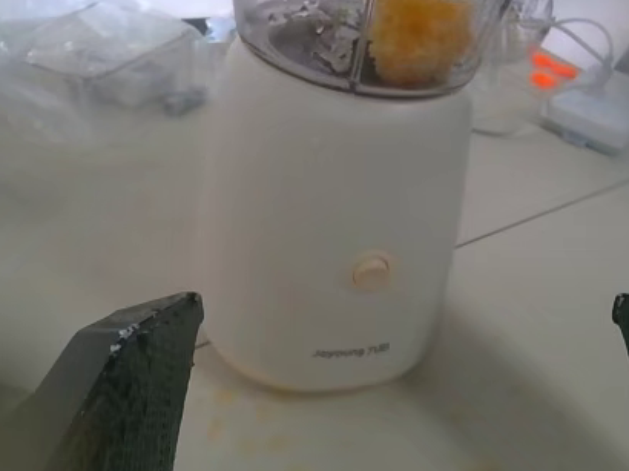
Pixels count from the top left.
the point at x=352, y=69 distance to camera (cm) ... 23
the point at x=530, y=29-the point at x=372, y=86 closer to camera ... point at x=372, y=86
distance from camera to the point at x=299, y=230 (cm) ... 25
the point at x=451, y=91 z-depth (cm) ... 24
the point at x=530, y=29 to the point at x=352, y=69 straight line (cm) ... 65
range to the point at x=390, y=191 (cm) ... 24
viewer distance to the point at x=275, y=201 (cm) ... 25
